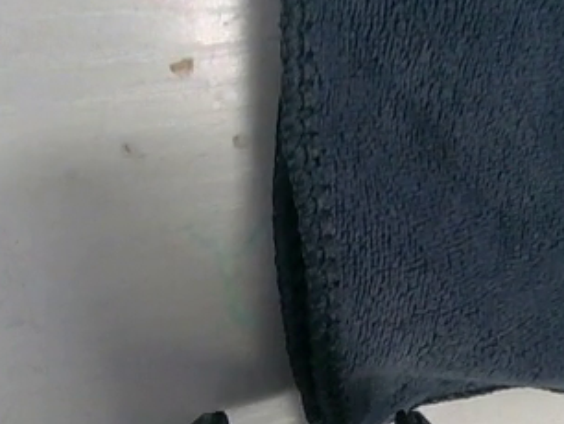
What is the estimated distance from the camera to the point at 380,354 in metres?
0.15

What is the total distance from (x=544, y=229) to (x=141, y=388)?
0.303 ft

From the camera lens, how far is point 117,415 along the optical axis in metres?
0.15

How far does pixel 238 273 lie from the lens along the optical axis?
0.467ft

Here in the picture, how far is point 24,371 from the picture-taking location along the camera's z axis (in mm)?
135

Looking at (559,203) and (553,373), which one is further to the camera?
(553,373)

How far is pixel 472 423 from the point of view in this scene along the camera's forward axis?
7.63 inches

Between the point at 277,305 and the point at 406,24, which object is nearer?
the point at 406,24

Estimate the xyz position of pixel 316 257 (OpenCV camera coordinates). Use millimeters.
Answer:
(7, 9, 136)

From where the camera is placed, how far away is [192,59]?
0.12 m

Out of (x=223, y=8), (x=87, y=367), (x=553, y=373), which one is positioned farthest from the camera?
(x=553, y=373)

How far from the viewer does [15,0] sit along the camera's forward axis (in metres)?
0.11

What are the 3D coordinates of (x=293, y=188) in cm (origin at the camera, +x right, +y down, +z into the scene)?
(0.2, -0.4, 13.1)

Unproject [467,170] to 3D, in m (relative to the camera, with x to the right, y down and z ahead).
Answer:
(0.036, -0.008, 0.140)

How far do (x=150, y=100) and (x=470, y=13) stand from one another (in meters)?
0.06

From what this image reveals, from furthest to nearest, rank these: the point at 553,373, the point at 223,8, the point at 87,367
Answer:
the point at 553,373
the point at 87,367
the point at 223,8

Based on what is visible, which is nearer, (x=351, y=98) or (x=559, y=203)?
(x=351, y=98)

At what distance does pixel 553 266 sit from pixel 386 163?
55 mm

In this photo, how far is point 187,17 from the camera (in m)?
0.12

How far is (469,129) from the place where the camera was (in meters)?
0.14

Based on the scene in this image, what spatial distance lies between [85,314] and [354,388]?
0.192ft

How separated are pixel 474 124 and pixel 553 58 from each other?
0.064ft
